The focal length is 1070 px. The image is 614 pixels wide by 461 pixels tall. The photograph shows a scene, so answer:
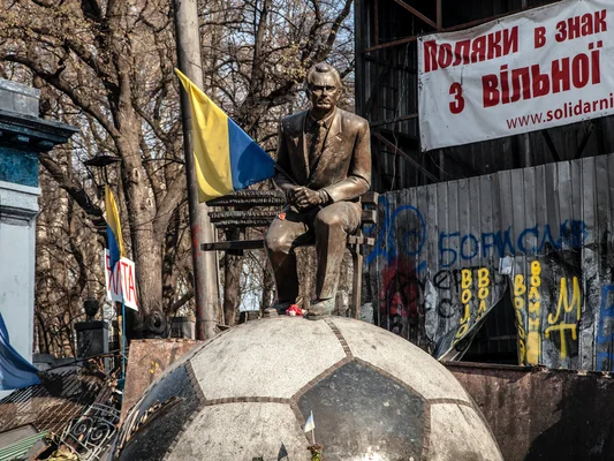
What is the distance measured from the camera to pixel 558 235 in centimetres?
1340

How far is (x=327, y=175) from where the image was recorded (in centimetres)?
555

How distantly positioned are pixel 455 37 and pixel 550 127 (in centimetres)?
206

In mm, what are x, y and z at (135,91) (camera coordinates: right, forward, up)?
(-3649, 22718, 2951)

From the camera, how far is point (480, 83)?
578 inches

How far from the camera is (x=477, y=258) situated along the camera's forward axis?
1422 centimetres

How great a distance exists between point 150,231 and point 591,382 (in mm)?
14667

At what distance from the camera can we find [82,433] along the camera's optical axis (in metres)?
10.2

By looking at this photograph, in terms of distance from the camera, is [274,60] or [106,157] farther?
[274,60]

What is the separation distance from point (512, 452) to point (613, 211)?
265 inches

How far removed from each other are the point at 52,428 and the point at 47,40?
11.6m

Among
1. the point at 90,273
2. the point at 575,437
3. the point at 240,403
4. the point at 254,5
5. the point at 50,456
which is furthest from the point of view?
the point at 90,273

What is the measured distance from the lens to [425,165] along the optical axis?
16720 millimetres

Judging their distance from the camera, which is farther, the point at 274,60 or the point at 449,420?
the point at 274,60

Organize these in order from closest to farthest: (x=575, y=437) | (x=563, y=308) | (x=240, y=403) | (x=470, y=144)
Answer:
(x=240, y=403) → (x=575, y=437) → (x=563, y=308) → (x=470, y=144)

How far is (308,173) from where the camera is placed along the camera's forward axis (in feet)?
18.3

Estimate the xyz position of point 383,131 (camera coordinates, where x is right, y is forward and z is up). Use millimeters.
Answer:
(1180, 16553, 1529)

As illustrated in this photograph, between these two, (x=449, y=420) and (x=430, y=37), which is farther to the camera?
(x=430, y=37)

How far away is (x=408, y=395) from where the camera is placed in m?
4.17

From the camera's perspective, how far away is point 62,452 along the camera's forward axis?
9.12m

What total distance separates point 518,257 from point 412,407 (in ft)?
32.3

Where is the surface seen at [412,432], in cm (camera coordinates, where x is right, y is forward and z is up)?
(40, 404, -77)

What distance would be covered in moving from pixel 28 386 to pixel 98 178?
16.4 metres
